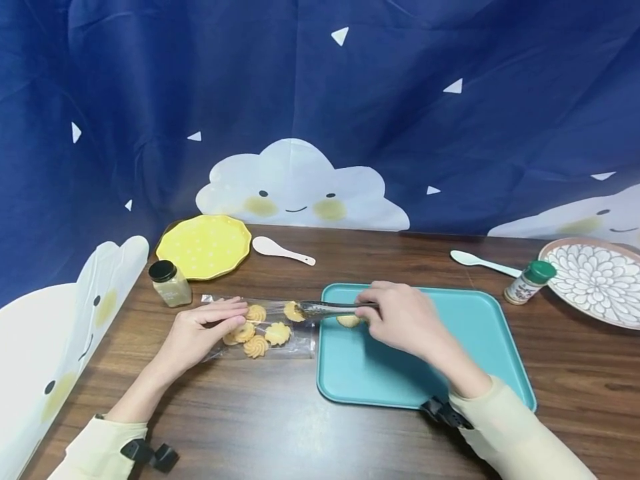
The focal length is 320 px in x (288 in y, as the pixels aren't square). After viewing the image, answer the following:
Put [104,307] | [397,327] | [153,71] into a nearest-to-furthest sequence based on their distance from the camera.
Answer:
[397,327], [153,71], [104,307]

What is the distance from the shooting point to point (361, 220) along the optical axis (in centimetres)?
70.0

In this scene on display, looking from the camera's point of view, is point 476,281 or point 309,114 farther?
point 476,281

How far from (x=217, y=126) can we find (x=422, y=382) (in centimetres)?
54.6

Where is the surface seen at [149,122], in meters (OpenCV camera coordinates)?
(-0.285, -0.218, 0.511)

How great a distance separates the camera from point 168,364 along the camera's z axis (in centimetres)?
43.6

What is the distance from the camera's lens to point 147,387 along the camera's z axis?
0.418 meters

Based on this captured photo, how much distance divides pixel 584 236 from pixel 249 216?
2.265ft

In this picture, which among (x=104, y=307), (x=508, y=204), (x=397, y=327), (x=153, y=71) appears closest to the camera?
(x=397, y=327)

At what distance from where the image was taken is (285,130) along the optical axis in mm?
529

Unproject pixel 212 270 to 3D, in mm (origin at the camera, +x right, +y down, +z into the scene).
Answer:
(-223, 69, 643)

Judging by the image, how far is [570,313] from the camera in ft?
1.938

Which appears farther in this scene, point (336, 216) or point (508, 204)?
point (336, 216)

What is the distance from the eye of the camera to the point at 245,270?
2.168 ft

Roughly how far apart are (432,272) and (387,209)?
0.165 meters

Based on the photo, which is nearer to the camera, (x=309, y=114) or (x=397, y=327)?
(x=397, y=327)

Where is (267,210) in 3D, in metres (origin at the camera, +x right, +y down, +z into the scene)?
(-0.118, -0.074, 0.707)

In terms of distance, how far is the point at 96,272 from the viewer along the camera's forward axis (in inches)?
18.36

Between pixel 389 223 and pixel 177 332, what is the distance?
47.2 centimetres

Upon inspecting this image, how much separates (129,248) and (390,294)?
1.595 ft

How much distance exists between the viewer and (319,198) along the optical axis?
65.6 centimetres

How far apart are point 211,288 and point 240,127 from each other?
1.126 ft

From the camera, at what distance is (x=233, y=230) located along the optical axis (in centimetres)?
72.1
